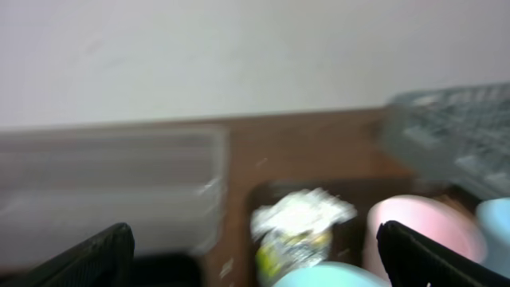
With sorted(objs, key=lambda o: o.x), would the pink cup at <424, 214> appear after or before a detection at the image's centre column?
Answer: After.
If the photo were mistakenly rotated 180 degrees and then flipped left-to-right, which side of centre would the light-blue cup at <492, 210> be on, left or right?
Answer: Right.
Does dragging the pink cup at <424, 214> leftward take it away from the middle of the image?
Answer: No.
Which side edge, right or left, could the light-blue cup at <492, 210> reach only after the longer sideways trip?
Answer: Left.
